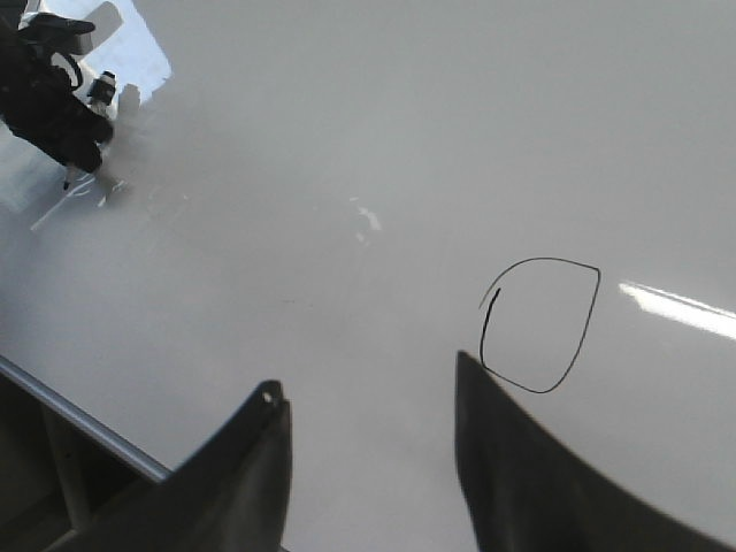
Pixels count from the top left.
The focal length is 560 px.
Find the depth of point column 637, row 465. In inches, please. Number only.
14.6

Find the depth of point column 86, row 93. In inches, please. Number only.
26.1

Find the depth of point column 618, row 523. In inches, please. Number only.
2.5

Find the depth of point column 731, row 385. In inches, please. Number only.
14.0

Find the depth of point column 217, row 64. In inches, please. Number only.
23.3

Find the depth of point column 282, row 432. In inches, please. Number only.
4.1

